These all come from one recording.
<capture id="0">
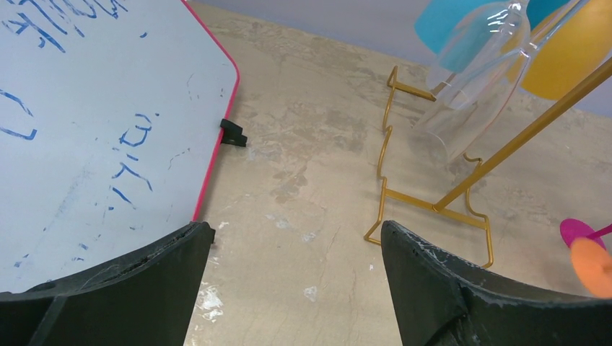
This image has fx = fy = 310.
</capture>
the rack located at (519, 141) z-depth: 285 millimetres.
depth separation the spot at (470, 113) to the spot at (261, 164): 154 millimetres.
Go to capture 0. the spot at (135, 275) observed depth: 84 millimetres.
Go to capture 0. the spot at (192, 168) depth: 359 millimetres.
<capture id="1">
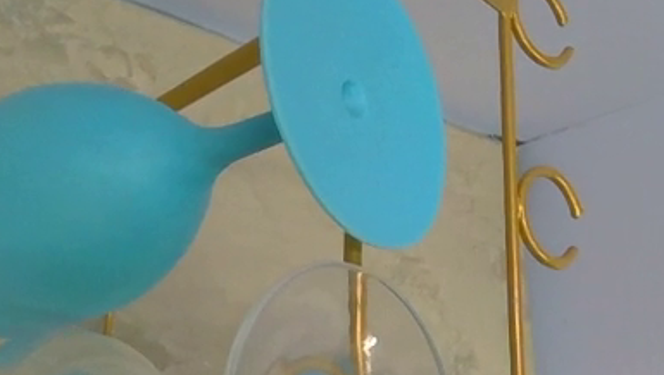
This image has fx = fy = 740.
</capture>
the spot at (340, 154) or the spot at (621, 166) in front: The spot at (340, 154).
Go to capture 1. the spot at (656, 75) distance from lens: 782 millimetres.
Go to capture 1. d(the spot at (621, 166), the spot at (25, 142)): 770 millimetres.
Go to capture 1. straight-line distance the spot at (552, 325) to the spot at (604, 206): 148 millimetres.
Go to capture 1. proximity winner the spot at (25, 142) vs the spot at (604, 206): The spot at (25, 142).
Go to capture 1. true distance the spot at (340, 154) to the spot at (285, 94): 21 millimetres.
